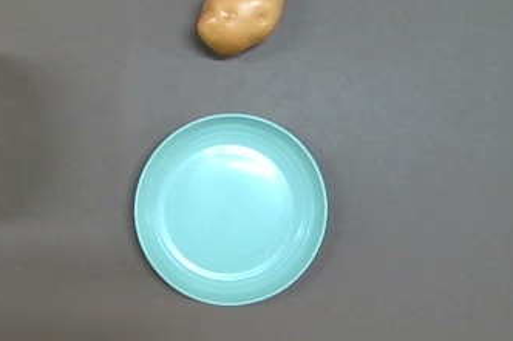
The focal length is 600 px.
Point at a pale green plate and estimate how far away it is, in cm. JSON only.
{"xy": [231, 207], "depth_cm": 62.9}
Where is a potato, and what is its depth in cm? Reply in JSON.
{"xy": [244, 6], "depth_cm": 55.9}
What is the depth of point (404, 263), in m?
0.641
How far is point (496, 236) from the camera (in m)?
0.634
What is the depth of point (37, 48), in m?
0.622
